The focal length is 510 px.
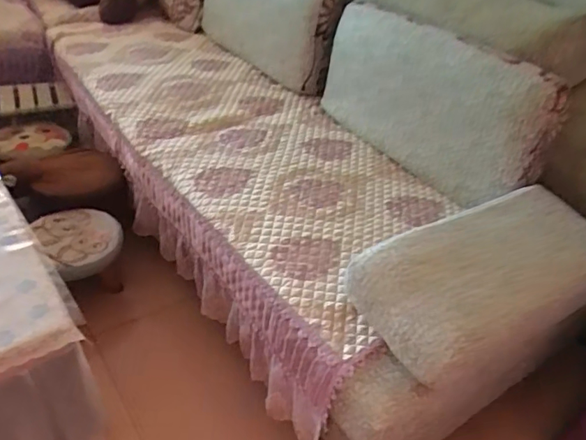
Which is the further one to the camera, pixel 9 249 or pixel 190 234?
pixel 190 234

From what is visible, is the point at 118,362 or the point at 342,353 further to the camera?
the point at 118,362

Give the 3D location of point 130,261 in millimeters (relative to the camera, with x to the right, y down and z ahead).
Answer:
(-502, 128, 1566)

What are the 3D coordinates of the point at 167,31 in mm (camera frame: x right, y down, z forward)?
(-509, -763, 2054)

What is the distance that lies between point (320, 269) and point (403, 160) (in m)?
0.467

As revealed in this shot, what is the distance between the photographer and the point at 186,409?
1.404 m

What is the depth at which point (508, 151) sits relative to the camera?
43.44 inches

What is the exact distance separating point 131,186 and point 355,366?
3.290 ft

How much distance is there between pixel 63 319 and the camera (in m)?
0.911

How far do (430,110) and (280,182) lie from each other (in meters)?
0.406

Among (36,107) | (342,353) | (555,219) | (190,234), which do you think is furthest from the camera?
(36,107)

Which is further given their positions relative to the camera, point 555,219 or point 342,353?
point 555,219

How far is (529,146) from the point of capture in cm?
106.7

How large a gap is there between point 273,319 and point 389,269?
282 mm

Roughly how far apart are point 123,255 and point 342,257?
0.804 metres

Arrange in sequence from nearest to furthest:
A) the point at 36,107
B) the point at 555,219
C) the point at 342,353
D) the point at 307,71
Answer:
the point at 342,353 → the point at 555,219 → the point at 307,71 → the point at 36,107

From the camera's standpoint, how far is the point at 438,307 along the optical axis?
0.823m

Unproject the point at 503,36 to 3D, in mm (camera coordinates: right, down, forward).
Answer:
(477, -415, 1149)

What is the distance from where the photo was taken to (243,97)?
67.44 inches

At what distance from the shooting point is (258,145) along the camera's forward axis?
1381mm

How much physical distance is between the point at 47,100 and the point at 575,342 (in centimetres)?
192.6

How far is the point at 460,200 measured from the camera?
1250 mm

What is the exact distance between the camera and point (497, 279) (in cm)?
87.6
